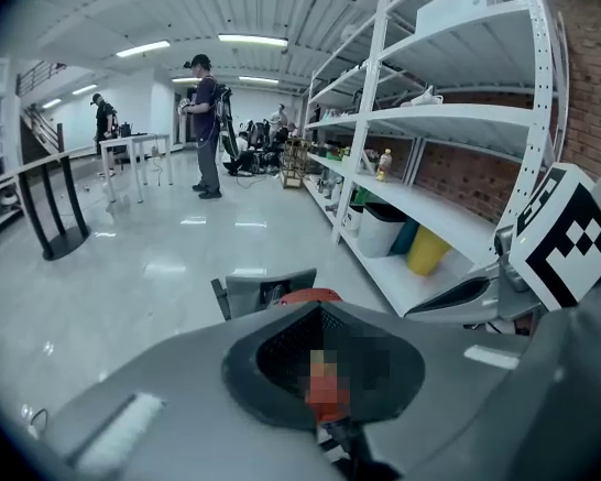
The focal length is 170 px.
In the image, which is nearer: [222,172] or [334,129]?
[334,129]

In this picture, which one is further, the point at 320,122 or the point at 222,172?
the point at 222,172

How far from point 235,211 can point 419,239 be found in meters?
1.619

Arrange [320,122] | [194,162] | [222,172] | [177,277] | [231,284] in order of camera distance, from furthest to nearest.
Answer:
[194,162]
[222,172]
[320,122]
[177,277]
[231,284]

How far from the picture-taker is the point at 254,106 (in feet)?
13.950

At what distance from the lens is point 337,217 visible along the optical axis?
1299mm

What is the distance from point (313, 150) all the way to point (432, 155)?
145.4 cm

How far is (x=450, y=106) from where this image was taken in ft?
1.056

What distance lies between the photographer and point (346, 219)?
115.4 cm

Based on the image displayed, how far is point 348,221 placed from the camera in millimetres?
1124

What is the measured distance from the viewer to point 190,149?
179.66 inches

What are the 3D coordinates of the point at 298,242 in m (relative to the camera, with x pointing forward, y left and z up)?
(1.335, 0.014, -0.018)

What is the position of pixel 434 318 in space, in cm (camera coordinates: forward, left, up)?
(10.7, -10.7, -6.8)

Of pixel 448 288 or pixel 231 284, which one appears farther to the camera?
pixel 231 284

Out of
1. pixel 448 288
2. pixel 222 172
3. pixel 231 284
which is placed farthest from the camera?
pixel 222 172

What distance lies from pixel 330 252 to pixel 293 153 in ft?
6.371

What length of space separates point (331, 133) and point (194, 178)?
2567 millimetres

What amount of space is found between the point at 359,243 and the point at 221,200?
1.620 m

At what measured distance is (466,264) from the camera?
0.797m

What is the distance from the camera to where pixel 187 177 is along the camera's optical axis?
2467 millimetres

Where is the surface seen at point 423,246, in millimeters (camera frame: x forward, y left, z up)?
(757, -654, -44)

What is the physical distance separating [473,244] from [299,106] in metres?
6.128

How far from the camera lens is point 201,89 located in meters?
1.068
